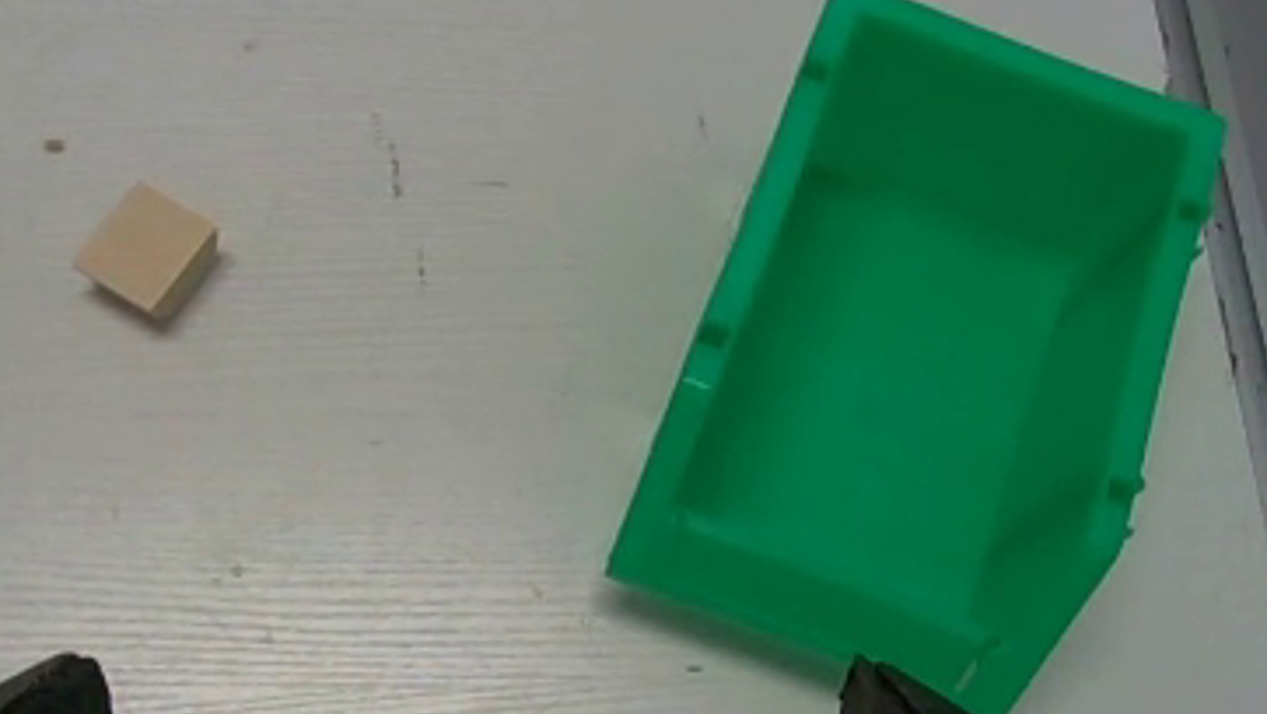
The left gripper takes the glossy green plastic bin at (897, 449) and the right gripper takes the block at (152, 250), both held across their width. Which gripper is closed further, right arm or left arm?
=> right arm
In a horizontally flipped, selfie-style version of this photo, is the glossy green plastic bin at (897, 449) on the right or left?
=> left
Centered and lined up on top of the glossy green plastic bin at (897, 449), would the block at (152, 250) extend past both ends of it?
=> no
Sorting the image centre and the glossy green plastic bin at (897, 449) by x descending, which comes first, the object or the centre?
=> the object
